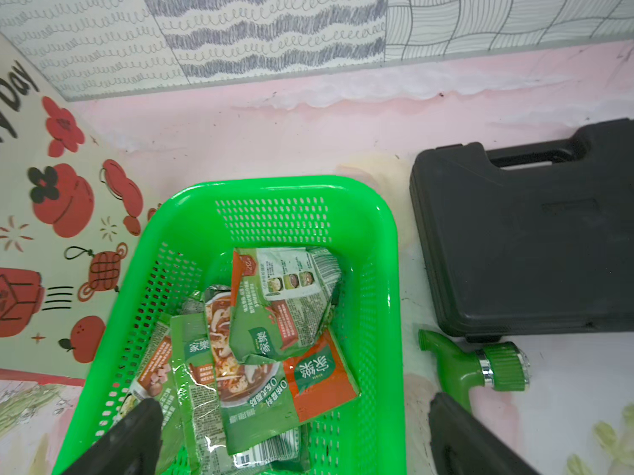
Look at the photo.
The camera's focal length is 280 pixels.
Tell me whether the jaws would still fall short of the black case at 564,247 once pushed 7.2 cm along their axis.
yep
so is the black case at 564,247 left of the tool tip or what
nope
Please report the left/right offset of the green packet at 282,280 from the gripper.
left: 1.2 cm
Compute the distance along the gripper's forward axis from the finger tips to the green packet at 282,280.
20.1 cm
how far forward along the tool axis is the basket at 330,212 relative to the finger tips
23.6 cm
